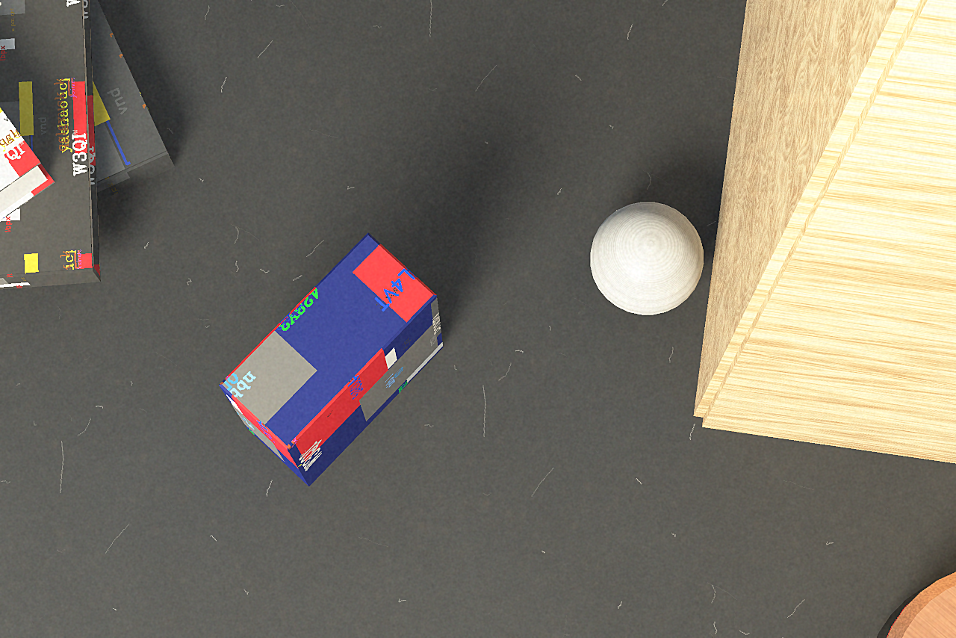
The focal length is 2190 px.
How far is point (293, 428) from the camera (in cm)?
69.4
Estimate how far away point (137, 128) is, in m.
0.785
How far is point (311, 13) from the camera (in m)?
0.812
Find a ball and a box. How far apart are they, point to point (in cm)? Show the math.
Ball: at (647, 258), depth ≈ 75.0 cm
Box: at (337, 359), depth ≈ 69.9 cm
Gap across the image ≈ 10.8 cm
Depth gap = 75.0 - 69.9 = 5.1 cm
Distance = √(gap across the image² + depth gap²) = √(10.8² + 5.1²) = 11.9 cm
